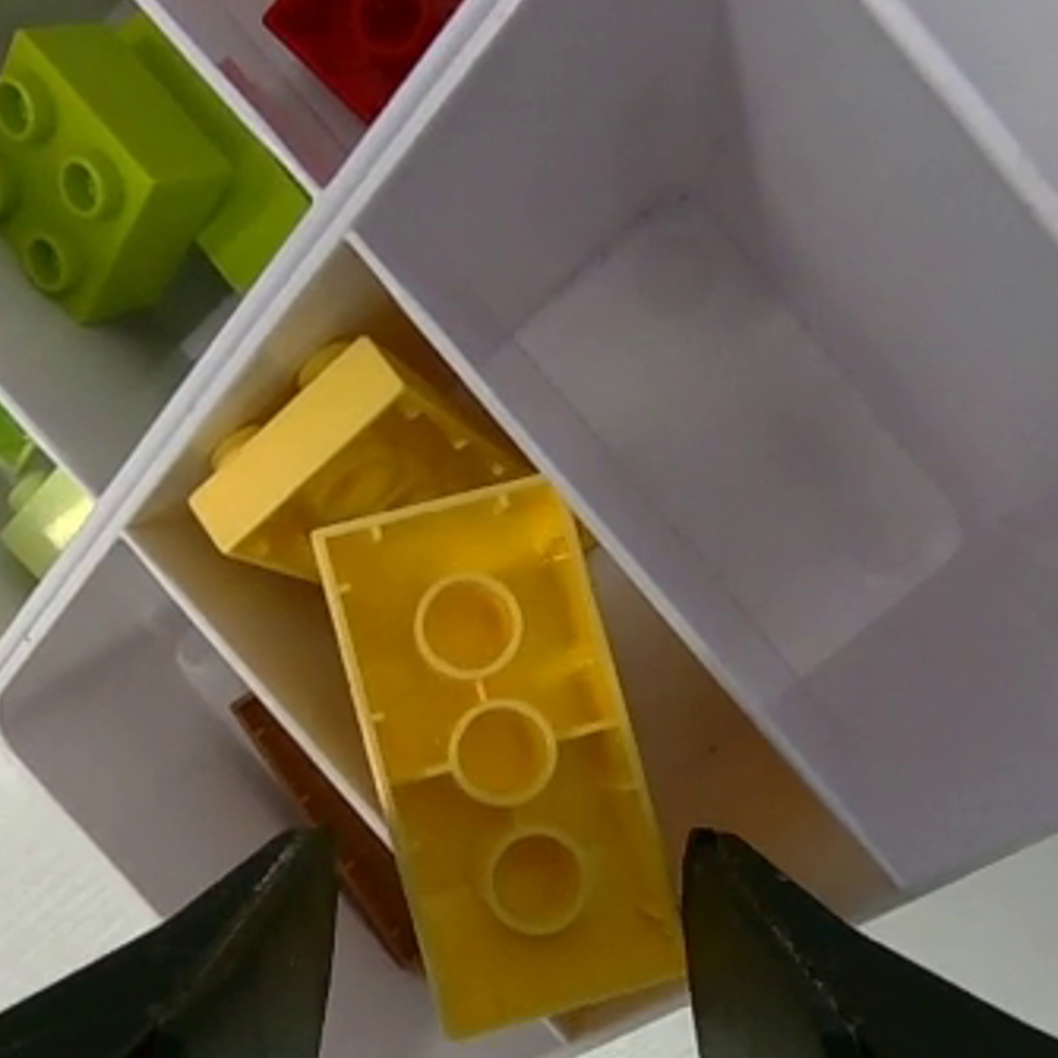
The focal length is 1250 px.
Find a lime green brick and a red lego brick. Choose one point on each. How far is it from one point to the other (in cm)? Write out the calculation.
Lime green brick: pixel (90, 168), depth ≈ 18.4 cm
Red lego brick: pixel (371, 1), depth ≈ 20.9 cm
Offset across the image ≈ 5.5 cm
Depth offset = 20.9 − 18.4 = 2.5 cm
Total distance = √(offset across the image² + depth offset²) = √(5.5² + 2.5²) = 6.0 cm
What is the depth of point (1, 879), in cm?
27.5
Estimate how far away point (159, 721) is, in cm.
23.2
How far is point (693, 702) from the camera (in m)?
0.235
